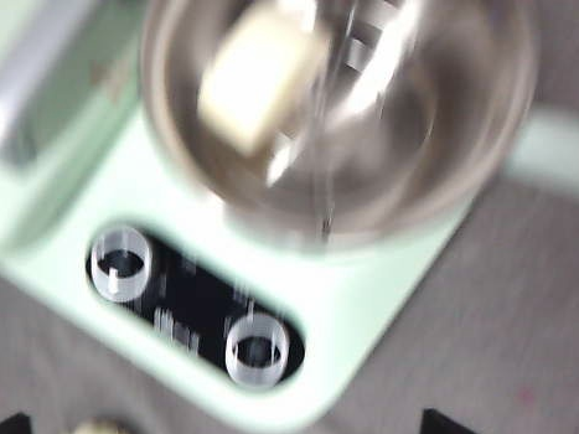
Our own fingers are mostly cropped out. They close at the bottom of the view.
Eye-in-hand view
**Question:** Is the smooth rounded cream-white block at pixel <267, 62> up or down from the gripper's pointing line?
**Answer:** Up

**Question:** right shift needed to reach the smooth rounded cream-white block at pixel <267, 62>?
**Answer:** Yep

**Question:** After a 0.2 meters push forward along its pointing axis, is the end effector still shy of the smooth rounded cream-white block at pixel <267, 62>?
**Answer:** Nope

